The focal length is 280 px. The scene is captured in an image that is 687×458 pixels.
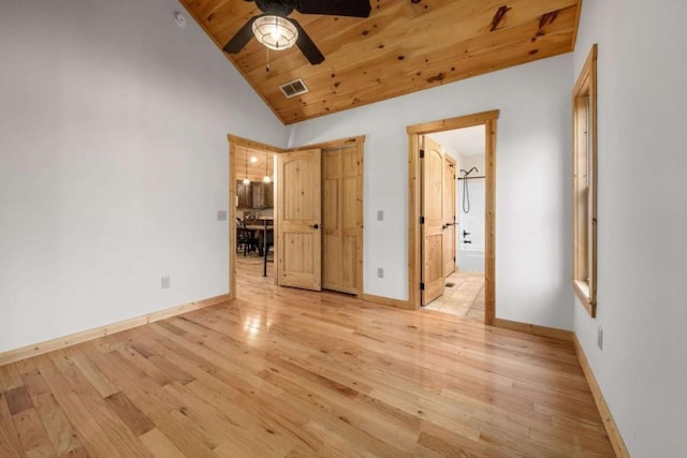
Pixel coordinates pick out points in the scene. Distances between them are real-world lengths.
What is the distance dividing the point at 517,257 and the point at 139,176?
3.85 m

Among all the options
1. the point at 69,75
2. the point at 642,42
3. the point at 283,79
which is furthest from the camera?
the point at 283,79

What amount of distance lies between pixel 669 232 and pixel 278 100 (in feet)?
13.5

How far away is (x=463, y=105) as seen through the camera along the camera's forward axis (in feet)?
9.66

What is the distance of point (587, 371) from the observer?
1867 millimetres

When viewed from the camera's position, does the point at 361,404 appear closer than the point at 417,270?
Yes

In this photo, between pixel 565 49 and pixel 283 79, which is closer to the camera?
pixel 565 49

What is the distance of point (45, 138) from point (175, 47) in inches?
64.7

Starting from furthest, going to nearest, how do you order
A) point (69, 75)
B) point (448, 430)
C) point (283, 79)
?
point (283, 79) > point (69, 75) > point (448, 430)

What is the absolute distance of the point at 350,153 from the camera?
3.90 m

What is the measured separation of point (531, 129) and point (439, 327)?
2081 mm

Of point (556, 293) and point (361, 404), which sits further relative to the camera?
point (556, 293)

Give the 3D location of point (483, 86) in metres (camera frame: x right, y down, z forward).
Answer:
(1.43, -1.45, 2.82)

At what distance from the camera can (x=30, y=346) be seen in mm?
2211

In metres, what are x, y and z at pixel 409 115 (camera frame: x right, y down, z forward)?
(0.78, -1.35, 3.29)

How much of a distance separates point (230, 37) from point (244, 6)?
502 mm

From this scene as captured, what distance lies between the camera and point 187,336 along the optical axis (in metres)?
2.58

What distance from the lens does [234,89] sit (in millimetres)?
3670

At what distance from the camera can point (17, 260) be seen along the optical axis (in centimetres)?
216

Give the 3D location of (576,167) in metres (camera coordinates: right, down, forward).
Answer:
(1.97, -0.52, 2.34)

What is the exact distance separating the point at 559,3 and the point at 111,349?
4.56 m

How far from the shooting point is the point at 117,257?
8.84 ft

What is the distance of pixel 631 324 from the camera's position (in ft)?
3.97
